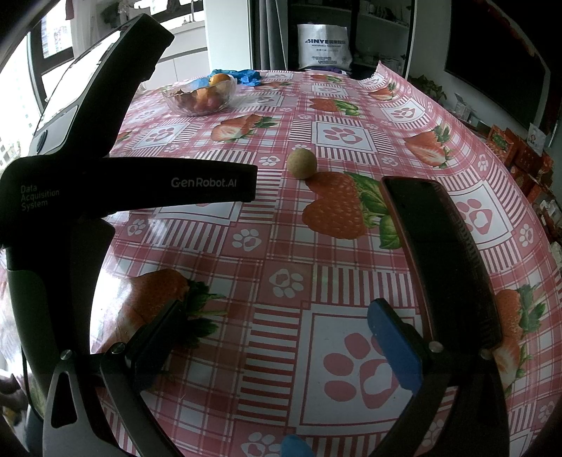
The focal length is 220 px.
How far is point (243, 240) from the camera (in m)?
0.14
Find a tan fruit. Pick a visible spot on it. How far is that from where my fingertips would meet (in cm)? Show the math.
Where the fingertips would meet: at (277, 299), depth ≈ 12.9 cm
Tan fruit: at (301, 163), depth ≈ 16.0 cm
Forward = object depth - fingertip depth = 16.0 - 12.9 = 3.1 cm
Right of the fingertips ≈ 1.9 cm
Down from the fingertips ≈ -9.6 cm
Total distance = sqrt(forward^2 + right^2 + down^2) = sqrt(3.1^2 + 1.9^2 + (-9.6)^2) = 10.3 cm
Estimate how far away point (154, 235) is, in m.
0.14
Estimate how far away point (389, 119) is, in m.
0.28
